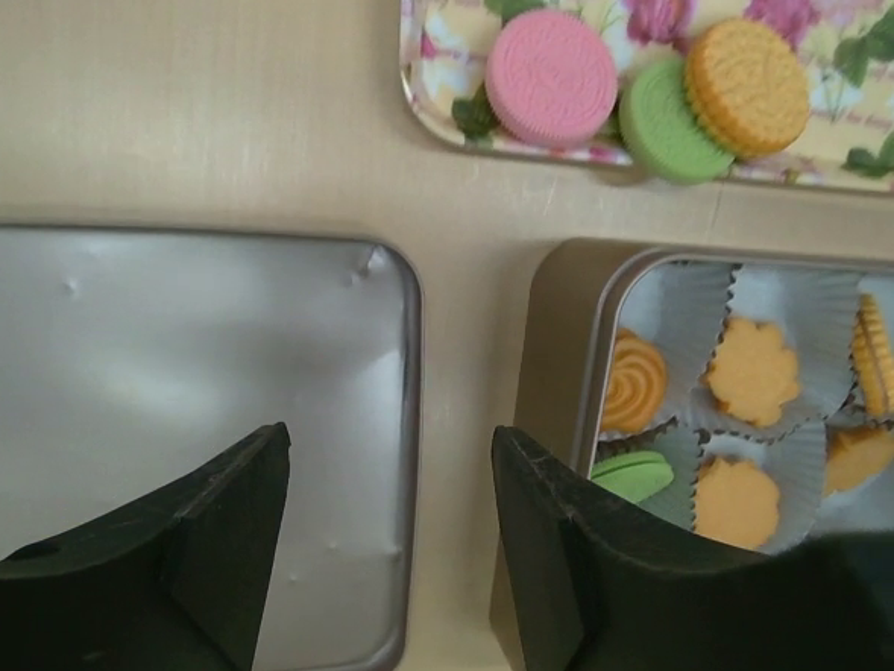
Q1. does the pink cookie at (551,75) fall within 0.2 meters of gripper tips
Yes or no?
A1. Yes

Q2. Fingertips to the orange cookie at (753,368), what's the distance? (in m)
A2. ~0.163 meters

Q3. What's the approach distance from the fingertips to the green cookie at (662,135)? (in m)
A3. ~0.101 meters

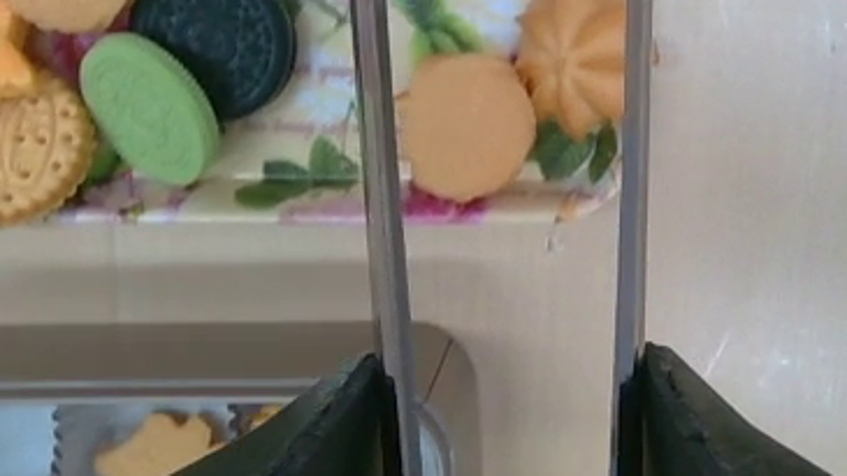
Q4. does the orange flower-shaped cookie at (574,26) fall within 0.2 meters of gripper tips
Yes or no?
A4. Yes

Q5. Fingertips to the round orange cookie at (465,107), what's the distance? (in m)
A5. ~0.122 meters

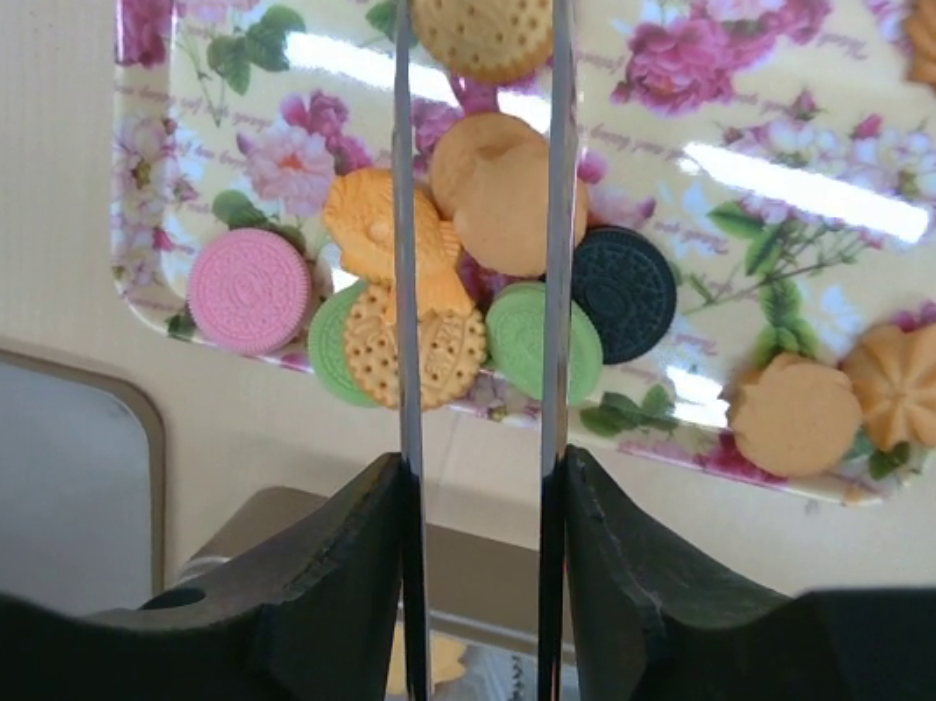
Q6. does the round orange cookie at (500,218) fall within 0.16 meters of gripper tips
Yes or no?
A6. Yes

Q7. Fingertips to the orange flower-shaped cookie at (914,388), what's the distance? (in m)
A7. ~0.153 meters

